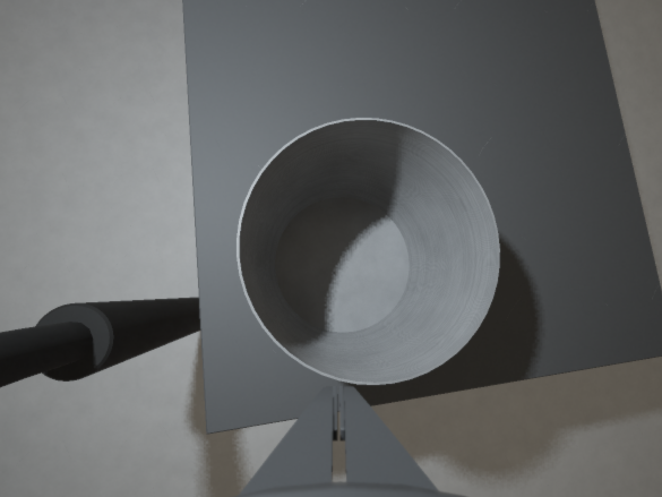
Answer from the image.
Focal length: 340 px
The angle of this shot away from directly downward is 10°.
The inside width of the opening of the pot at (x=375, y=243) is 22.4 centimetres.
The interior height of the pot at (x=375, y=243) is 18.8 centimetres.
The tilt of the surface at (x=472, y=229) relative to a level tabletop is 89°.
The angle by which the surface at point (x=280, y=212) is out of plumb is 9°.
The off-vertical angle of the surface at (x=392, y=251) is 90°.
